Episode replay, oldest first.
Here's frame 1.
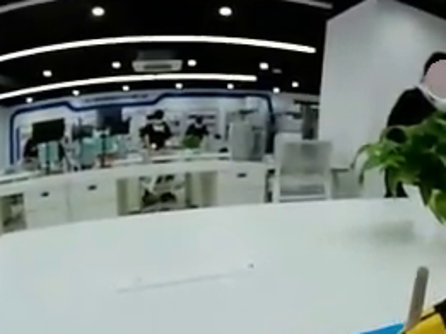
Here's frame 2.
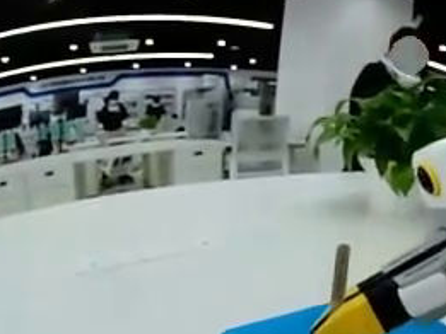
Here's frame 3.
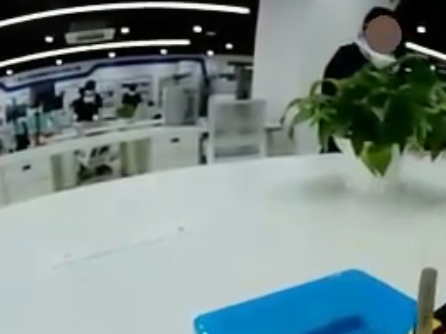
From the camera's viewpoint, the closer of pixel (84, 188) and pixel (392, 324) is pixel (392, 324).
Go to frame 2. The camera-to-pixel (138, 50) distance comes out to 536.1 centimeters.
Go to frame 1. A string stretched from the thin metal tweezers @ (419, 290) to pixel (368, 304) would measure 24.7 centimeters.
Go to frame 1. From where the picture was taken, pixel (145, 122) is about 546.0 centimeters away.
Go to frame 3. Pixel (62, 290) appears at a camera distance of 43.4 centimeters.
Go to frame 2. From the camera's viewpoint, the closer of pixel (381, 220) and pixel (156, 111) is pixel (381, 220).
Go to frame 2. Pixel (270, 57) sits 539.9 centimeters from the camera.
